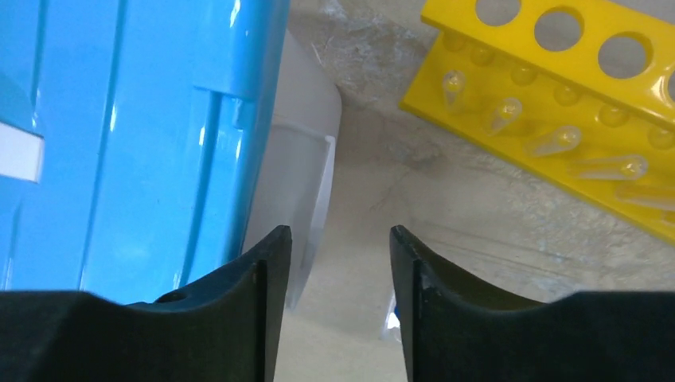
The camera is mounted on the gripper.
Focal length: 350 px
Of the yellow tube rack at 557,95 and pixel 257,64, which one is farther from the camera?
The yellow tube rack at 557,95.

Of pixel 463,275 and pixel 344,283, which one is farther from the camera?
Pixel 344,283.

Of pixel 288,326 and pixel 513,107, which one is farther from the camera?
Pixel 288,326.

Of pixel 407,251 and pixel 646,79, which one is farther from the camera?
Pixel 646,79.

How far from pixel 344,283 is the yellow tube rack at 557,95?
About 215 mm.

